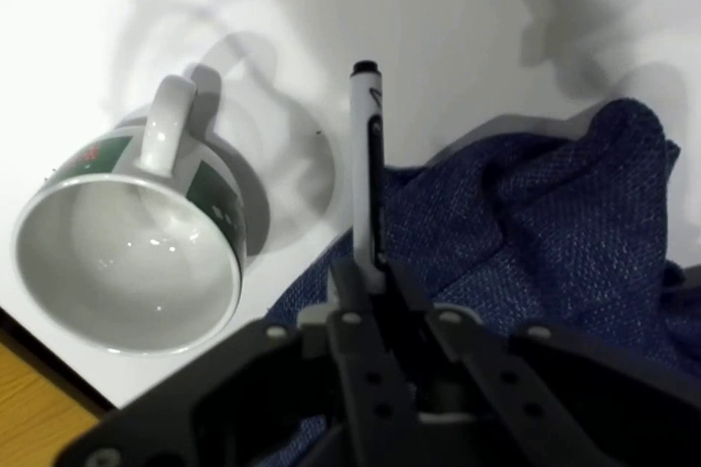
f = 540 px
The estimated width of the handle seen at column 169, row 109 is 0.017 meters.
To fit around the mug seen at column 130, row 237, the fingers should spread 0.128 meters.
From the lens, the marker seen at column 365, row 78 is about 0.153 meters away.
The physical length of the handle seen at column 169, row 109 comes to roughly 0.050 meters.
